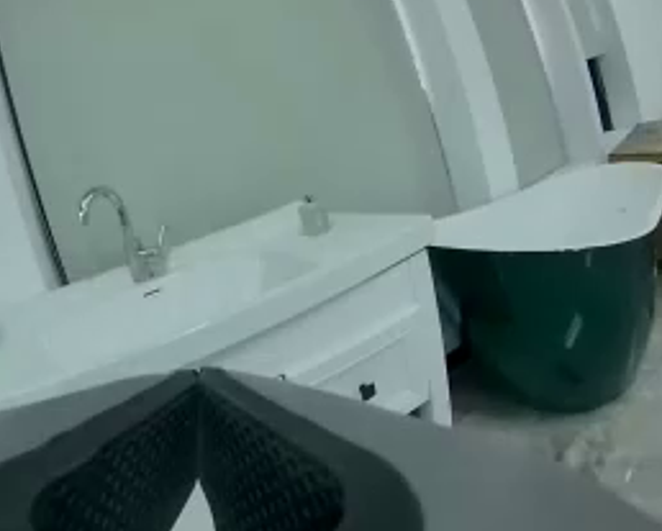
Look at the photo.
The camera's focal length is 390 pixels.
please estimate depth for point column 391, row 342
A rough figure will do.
764 millimeters
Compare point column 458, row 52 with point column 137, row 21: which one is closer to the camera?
Point column 137, row 21
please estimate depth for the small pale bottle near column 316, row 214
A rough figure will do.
975 millimeters
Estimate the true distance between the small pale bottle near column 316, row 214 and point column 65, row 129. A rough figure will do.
767 millimeters
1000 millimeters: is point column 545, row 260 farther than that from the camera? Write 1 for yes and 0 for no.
0
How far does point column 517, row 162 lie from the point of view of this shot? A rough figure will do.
2022 millimeters
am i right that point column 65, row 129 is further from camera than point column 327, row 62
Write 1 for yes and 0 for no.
0
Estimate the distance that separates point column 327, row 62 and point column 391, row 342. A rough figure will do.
1061 millimeters
